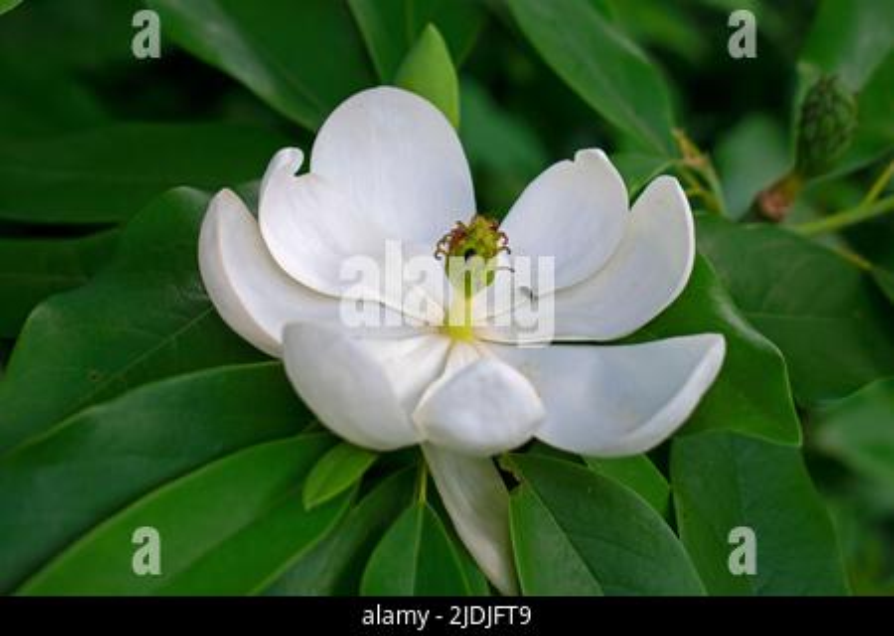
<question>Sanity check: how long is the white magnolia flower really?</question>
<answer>9.1 cm</answer>
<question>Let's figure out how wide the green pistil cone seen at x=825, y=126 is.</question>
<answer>1.2 cm</answer>
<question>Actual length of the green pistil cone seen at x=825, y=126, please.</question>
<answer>2.2 cm</answer>
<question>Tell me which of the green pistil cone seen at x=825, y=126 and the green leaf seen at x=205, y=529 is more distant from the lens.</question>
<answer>the green pistil cone</answer>
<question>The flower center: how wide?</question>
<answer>1.1 cm</answer>
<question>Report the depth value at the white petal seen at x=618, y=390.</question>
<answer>37.6 cm</answer>
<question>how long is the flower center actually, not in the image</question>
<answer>2.2 cm</answer>
